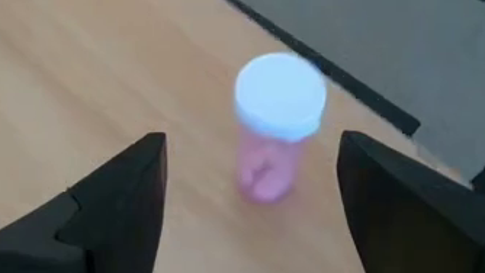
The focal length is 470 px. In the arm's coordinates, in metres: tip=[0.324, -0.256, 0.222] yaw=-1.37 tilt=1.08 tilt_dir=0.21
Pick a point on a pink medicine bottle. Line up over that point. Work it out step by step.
Pink medicine bottle: pixel (275, 138)
Spot straight below the gripper: (244, 271)
Error right in the image: about 0.008 m
Error up in the image: about 0.019 m
Image right, in the arm's axes = (cos(yaw), sin(yaw)) = (cos(-1.37), sin(-1.37)) = (0.199, -0.980)
Image up, in the arm's axes = (-sin(yaw), cos(yaw)) = (0.980, 0.199)
Move = error right * image right + error up * image up = 0.008 * (0.199, -0.980) + 0.019 * (0.980, 0.199) = (0.020, -0.004) m
Goal = tip + move = (0.324, -0.256) + (0.020, -0.004) = (0.344, -0.260) m
Length of the move = sqrt(0.020^2 + (-0.004)^2) = 0.02040 m
Lined up to begin with (within 0.02 m)? 0.02040 >= 0.02, so no
